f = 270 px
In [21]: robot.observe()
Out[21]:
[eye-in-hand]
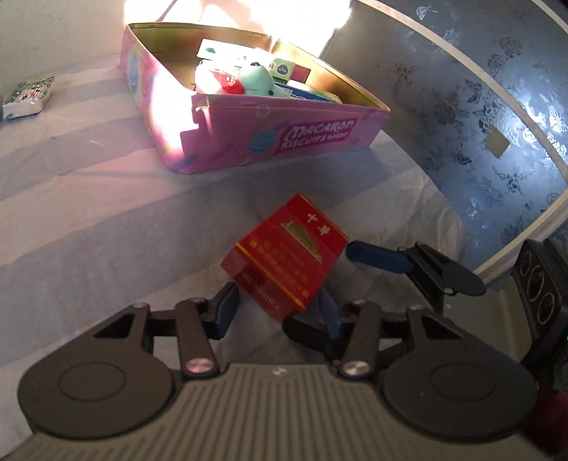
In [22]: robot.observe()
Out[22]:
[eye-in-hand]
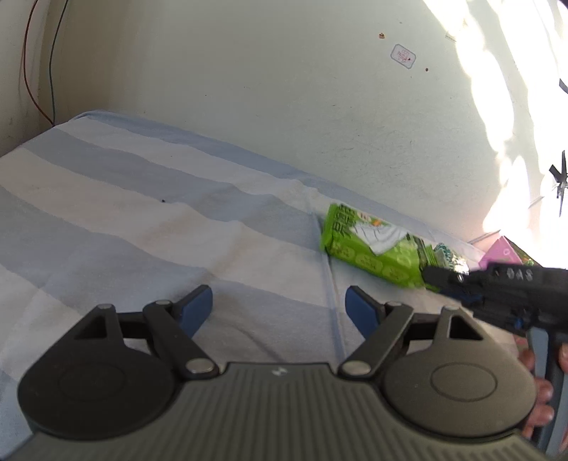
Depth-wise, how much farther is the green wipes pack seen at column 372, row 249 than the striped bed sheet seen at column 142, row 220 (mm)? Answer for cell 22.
31 millimetres
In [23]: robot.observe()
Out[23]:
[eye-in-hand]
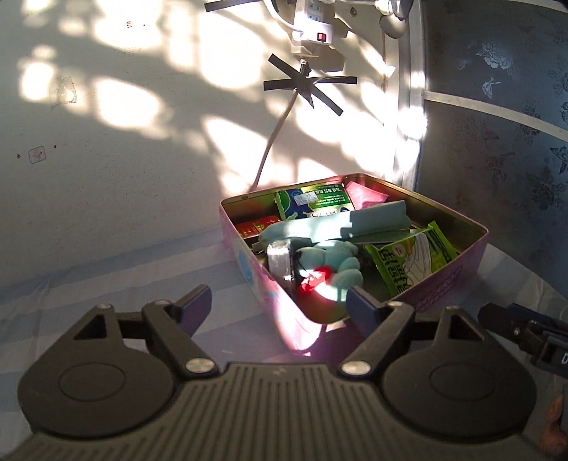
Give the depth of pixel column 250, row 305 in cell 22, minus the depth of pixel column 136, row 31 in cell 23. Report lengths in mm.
-117 millimetres
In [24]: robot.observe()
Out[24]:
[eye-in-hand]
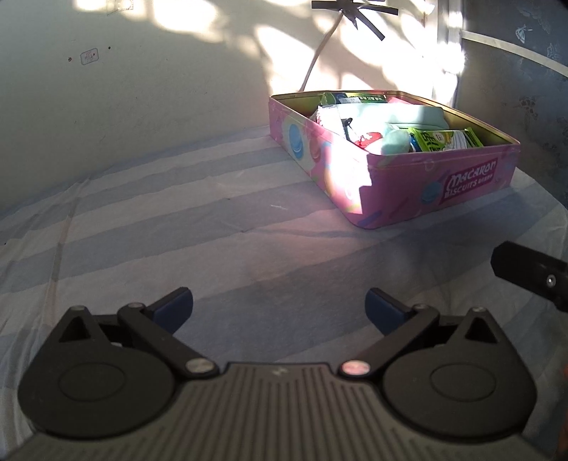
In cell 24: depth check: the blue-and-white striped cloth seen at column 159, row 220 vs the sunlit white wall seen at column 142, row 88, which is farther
The sunlit white wall
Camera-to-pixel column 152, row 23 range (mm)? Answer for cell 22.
249 millimetres
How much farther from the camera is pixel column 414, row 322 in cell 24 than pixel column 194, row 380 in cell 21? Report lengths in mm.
23 millimetres
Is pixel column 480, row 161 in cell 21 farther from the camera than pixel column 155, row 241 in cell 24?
Yes
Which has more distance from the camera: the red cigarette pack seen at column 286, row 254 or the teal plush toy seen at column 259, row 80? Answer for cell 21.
The teal plush toy
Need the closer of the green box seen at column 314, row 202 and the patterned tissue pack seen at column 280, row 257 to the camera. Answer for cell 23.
The patterned tissue pack
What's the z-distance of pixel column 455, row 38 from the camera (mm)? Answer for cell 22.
232 millimetres
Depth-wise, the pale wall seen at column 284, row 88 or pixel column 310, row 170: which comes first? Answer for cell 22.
The pale wall seen at column 284, row 88
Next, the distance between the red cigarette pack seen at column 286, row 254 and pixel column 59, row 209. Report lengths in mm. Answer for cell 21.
162 millimetres
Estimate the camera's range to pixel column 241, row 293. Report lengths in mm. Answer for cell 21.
162 millimetres
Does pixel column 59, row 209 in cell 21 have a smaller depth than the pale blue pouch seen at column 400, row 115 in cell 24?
Yes
